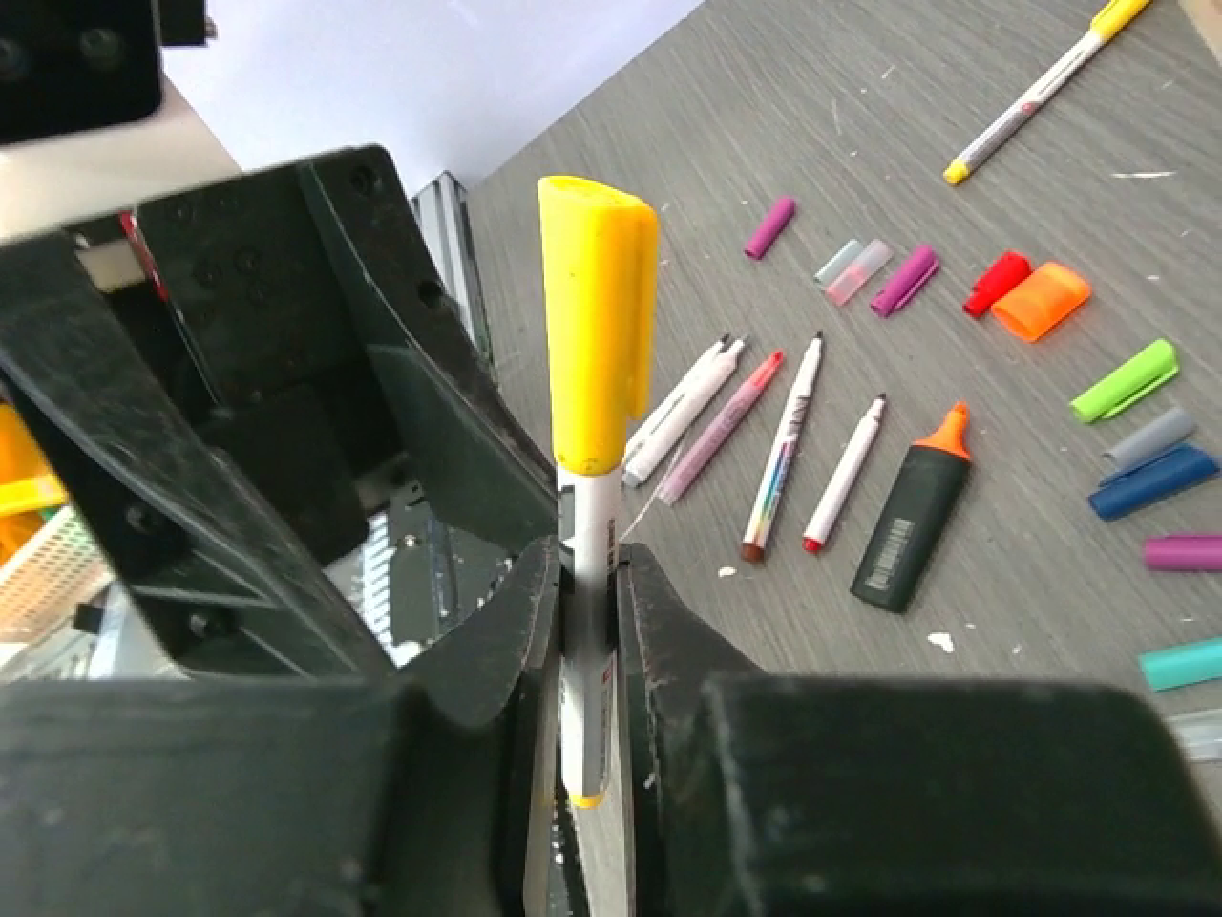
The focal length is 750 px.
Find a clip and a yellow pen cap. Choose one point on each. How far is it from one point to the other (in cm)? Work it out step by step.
Clip: at (923, 262), depth ~ 38.5 cm
Yellow pen cap: at (600, 230), depth ~ 9.0 cm
Gap across the image ~ 18.3 cm
Depth gap = 38.5 - 9.0 = 29.5 cm
Total distance = sqrt(gap across the image**2 + depth gap**2) = sqrt(18.3**2 + 29.5**2) = 34.7 cm
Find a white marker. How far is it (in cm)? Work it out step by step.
Pixel: (846, 472)
Edge pixels: (808, 551), (883, 394)
Size in pixels = sqrt((883 - 808)**2 + (551 - 394)**2) = 174 px
Real size ~ 8.7 cm
Depth = focal length * real size / size in pixels = 750 * 8.7 / 174 = 37.5 cm
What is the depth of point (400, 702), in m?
0.038
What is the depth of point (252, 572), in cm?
14.5
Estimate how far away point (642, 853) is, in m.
0.066
